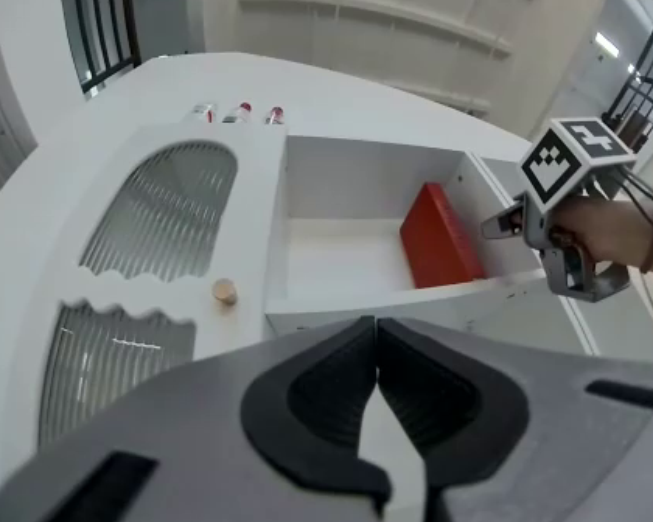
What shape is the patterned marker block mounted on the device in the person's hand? Roughly a cube
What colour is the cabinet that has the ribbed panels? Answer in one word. White
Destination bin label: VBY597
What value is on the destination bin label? The destination bin label reads VBY597.
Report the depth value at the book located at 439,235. 0.41 m
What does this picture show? A wide-angle view past dark gripper jaws shows a white cabinet with an open drawer holding a red object, while a hand at the right holds a device with a patterned marker.
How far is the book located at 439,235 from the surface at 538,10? 5.90 m
